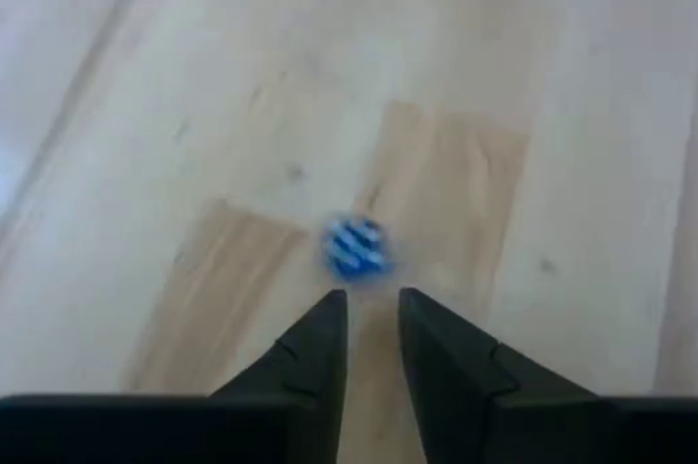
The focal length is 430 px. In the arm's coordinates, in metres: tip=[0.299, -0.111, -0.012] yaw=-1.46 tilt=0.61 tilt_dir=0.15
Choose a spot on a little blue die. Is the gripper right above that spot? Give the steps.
Little blue die: pixel (358, 244)
Going straight down, the gripper lands at: (376, 304)
Offset right in the picture ≈ -0.003 m
Offset up in the picture ≈ 0.015 m
Picture right, in the arm's axes = (cos(yaw), sin(yaw)) = (cos(-1.46), sin(-1.46)) = (0.111, -0.994)
Picture up, in the arm's axes = (-sin(yaw), cos(yaw)) = (0.994, 0.111)
Move = offset right × picture right + offset up × picture up = -0.003 × (0.111, -0.994) + 0.015 × (0.994, 0.111) = (0.015, 0.005) m
Goal = tip + move = (0.299, -0.111) + (0.015, 0.005) = (0.314, -0.106) m
Distance to move = √(0.015² + 0.005²) = 0.016 m
Lined up (within 0.02 m)? 0.016 < 0.02, so yes
